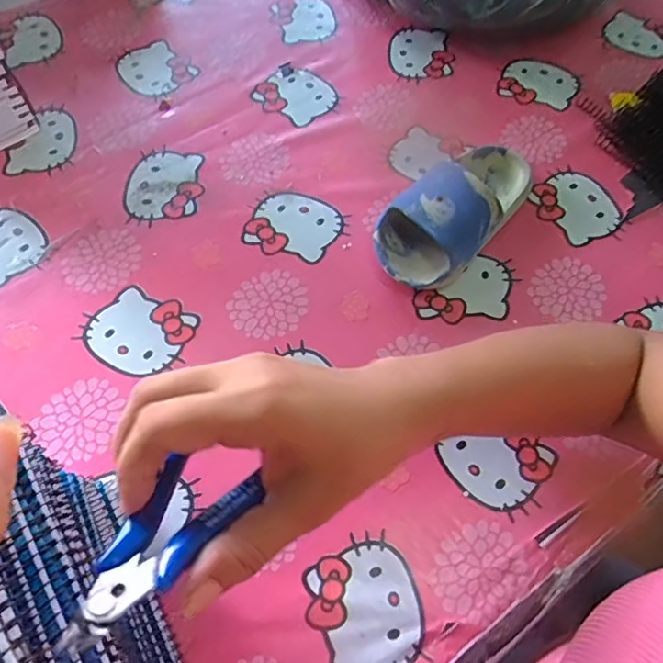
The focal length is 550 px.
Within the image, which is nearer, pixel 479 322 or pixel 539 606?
pixel 539 606

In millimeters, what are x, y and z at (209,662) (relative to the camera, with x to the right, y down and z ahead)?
(-77, 209, 346)

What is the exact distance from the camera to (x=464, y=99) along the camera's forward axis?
1.915ft

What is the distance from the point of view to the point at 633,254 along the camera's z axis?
0.490 metres

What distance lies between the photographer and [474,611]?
361 millimetres

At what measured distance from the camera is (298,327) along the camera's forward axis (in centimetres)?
45.5

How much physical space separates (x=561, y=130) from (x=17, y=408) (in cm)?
55.4

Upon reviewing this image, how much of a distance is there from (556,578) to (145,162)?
1.631 ft

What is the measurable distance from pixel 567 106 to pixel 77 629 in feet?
2.009

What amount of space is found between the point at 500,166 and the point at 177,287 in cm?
31.7

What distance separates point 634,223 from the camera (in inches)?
19.64

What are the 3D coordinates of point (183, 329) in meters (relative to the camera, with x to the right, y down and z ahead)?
(-0.122, -0.002, 0.450)

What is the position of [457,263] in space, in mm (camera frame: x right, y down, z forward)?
(105, -57, 457)

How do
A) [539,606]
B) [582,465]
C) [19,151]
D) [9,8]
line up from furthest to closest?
[9,8]
[19,151]
[582,465]
[539,606]

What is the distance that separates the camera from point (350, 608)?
1.189 ft

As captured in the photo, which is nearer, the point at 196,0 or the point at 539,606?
the point at 539,606

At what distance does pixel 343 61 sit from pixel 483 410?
0.468m

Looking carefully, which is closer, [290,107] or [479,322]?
[479,322]

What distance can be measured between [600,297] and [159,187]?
0.409 m

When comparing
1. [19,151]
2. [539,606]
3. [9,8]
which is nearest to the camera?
[539,606]

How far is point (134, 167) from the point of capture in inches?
20.90

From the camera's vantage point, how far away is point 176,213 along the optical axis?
0.505 metres

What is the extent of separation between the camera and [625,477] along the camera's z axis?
40.2 centimetres
